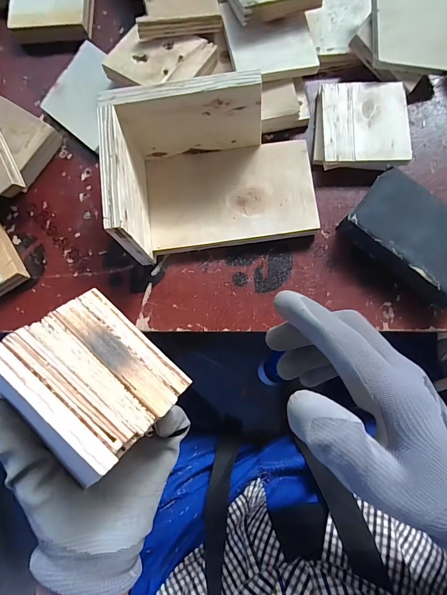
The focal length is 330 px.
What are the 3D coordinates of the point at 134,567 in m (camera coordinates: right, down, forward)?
(-0.064, 0.195, 0.230)

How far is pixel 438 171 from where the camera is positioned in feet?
1.195

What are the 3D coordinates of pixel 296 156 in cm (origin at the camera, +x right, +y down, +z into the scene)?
(7.8, -14.9, 36.1)

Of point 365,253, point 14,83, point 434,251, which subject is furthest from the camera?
point 14,83

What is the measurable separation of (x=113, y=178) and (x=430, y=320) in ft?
1.087

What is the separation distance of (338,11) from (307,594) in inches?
22.61

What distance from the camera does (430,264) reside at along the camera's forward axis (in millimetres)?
309

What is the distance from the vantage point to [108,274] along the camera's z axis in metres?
0.369

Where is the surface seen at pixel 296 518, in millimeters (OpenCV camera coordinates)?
(74, 224, 317)

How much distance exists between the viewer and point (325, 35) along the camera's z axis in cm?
38.3

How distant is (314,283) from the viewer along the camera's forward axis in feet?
1.145

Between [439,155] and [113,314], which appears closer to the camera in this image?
[113,314]

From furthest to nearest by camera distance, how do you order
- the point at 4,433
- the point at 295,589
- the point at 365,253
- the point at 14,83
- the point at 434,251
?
the point at 14,83 > the point at 365,253 > the point at 434,251 > the point at 295,589 > the point at 4,433

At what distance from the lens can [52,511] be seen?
0.212 metres

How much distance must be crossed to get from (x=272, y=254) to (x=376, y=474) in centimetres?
24.3

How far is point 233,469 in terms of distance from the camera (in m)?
0.411

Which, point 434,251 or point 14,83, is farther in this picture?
point 14,83

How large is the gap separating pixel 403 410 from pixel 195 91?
29.3 centimetres

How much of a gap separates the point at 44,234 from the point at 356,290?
0.344 metres

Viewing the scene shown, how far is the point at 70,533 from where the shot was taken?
21.3cm

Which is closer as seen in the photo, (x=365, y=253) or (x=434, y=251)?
(x=434, y=251)

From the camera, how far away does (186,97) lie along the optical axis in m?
0.302

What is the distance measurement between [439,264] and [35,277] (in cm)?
41.7
